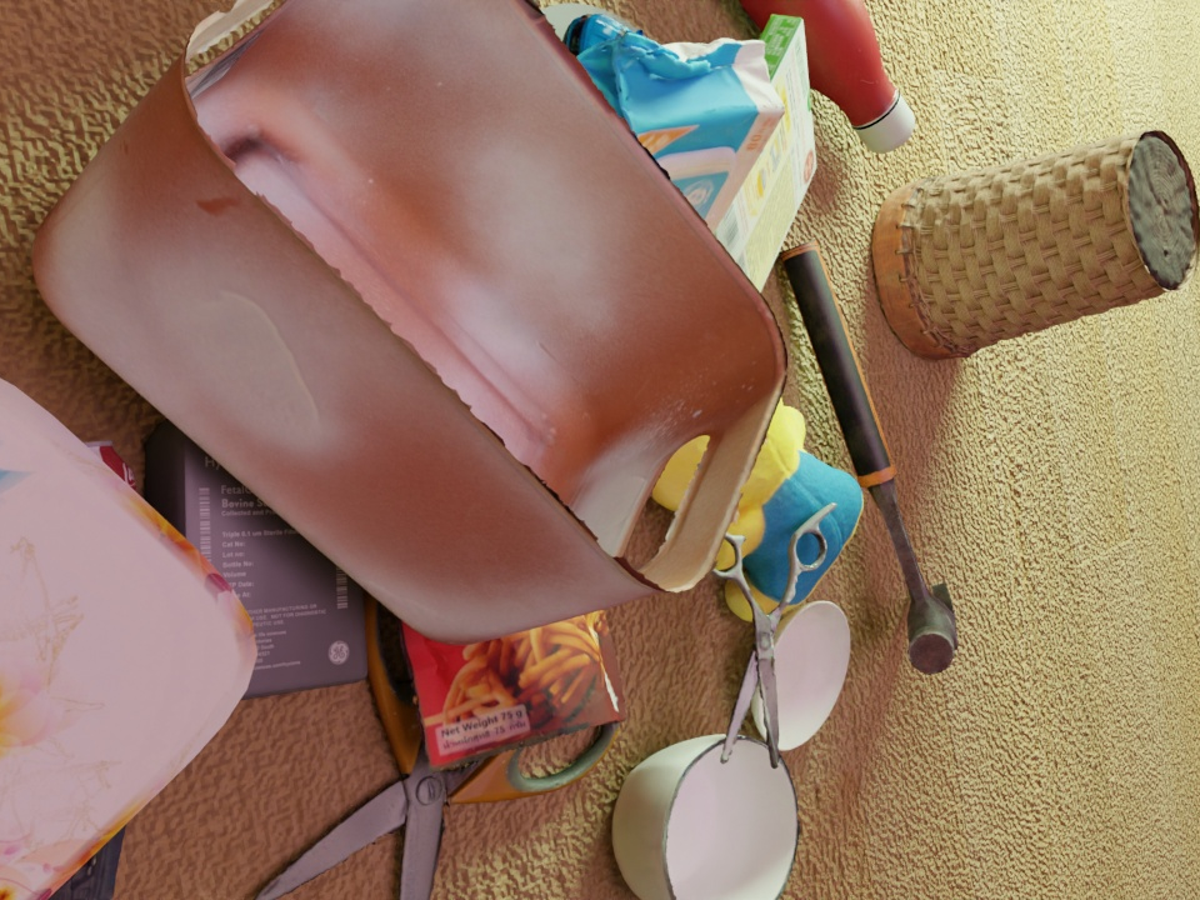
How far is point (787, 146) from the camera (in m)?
0.741
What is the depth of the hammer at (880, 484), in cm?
84.4
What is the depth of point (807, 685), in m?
0.766
